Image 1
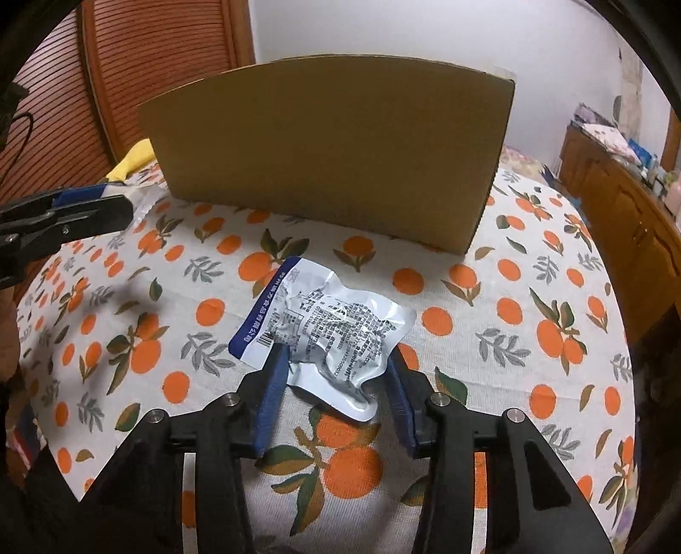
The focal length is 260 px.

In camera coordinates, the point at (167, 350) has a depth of 133 millimetres.
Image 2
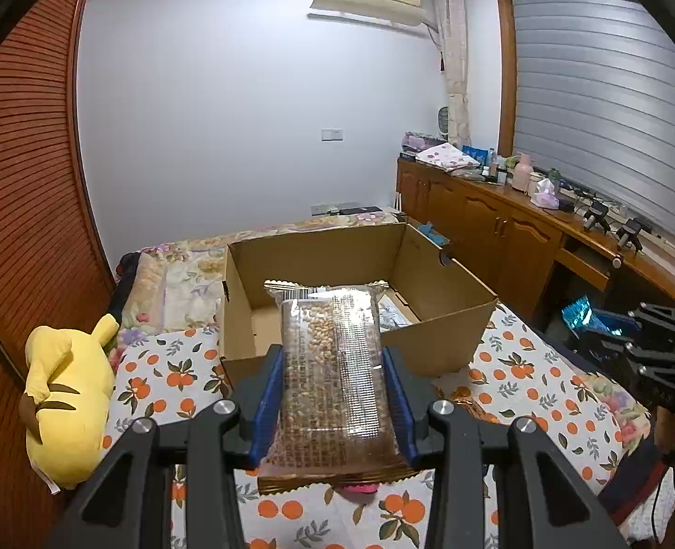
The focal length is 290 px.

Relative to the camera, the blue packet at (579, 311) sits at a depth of 172 millimetres.
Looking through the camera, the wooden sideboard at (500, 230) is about 1415 millimetres away.
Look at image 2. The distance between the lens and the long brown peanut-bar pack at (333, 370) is 109 millimetres.
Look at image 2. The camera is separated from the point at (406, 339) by 270 millimetres.
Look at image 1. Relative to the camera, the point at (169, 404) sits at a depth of 112 millimetres.
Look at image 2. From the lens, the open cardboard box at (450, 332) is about 294 millimetres away.
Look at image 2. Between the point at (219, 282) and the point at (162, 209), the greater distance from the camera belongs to the point at (162, 209).
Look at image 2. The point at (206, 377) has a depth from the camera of 341 millimetres.
